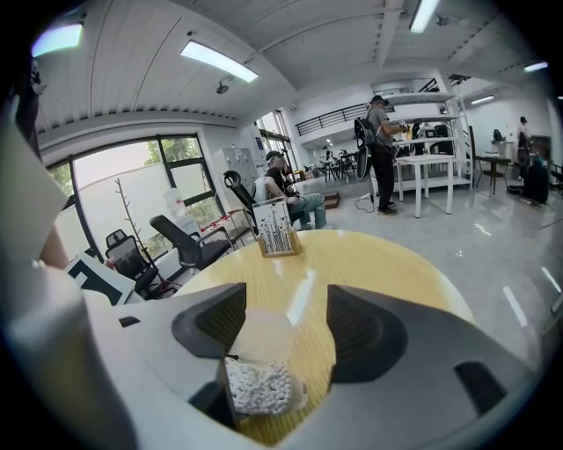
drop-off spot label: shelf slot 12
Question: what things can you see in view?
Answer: a gripper, a round wooden table, a small sign in a stand, office chairs, people, white tables, shelves, windows and ceiling lights.

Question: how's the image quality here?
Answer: it's brightly lit but a bit soft, with strong fisheye distortion and dark corners.

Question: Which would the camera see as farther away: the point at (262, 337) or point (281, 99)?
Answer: Point (281, 99).

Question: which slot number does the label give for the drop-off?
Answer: slot 12

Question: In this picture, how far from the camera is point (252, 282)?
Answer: Roughly 10.6 inches.

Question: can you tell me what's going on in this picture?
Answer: a gripper is holding a white textured object over a round yellow wooden table in a big bright room, with a couple of people and some office chairs in the background.

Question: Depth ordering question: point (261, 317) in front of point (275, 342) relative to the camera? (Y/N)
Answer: N.

